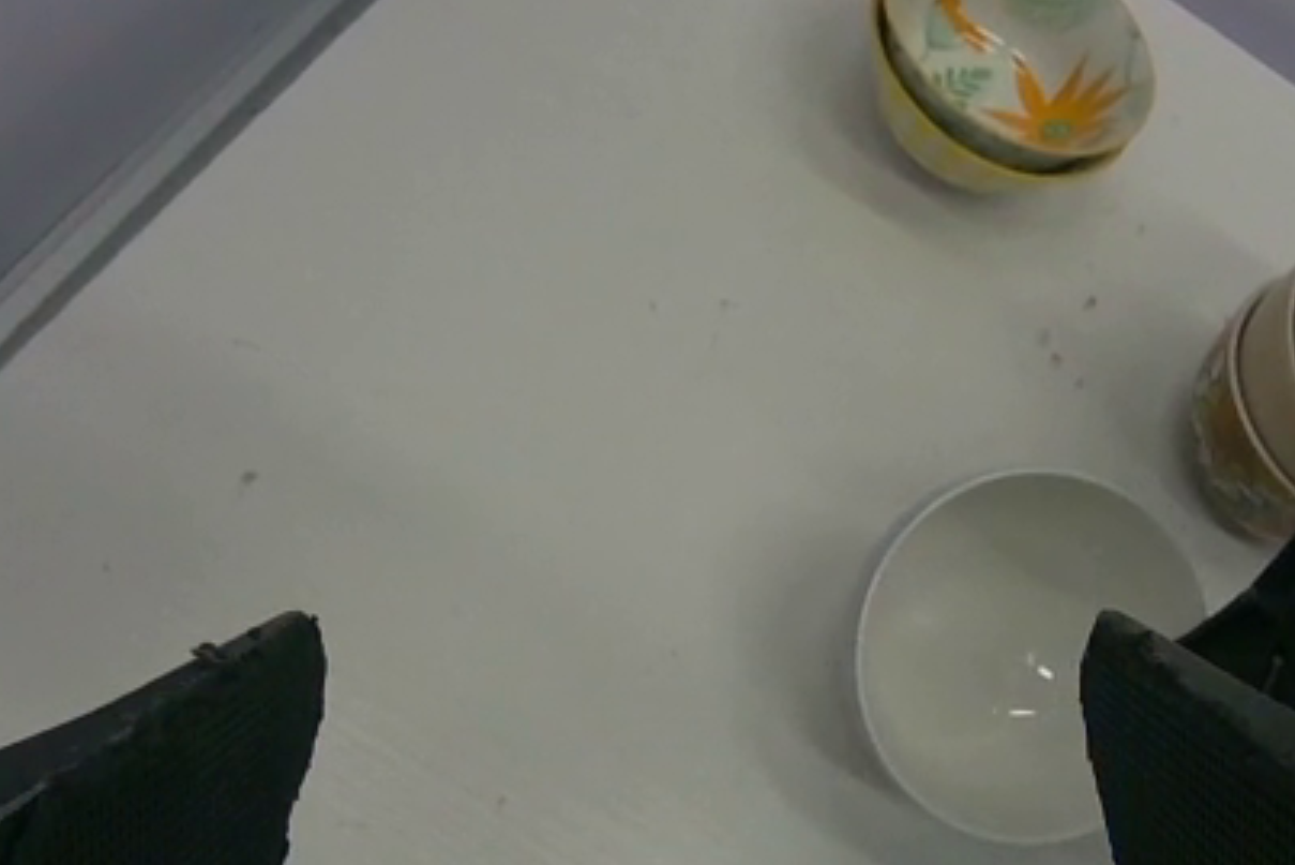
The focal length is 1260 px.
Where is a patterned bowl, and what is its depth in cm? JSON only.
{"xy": [1017, 36], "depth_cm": 55.3}
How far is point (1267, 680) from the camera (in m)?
0.33
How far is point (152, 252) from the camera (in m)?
0.42
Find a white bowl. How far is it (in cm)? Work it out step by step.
Position in the image: (988, 590)
Edge pixels: (931, 812), (1092, 483)
Size in pixels = √((1092 - 931)² + (812 - 483)²) = 366 px
True size ≈ 12.7 cm
Distance from the camera = focal length · true size / size in pixels = 1260 · 12.7 / 366 = 43.7 cm
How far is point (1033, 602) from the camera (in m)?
0.47
